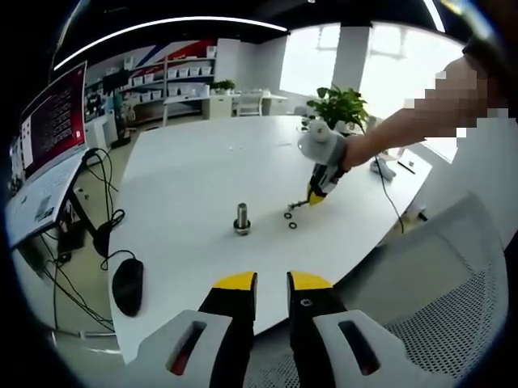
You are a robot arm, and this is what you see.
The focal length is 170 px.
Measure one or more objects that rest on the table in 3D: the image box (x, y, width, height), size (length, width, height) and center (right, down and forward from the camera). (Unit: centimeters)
1. silver metal bolt: [234, 203, 17, 32]; [2.9, 2.2, 6.7]; [-3.2, 5.5, 33.4] cm

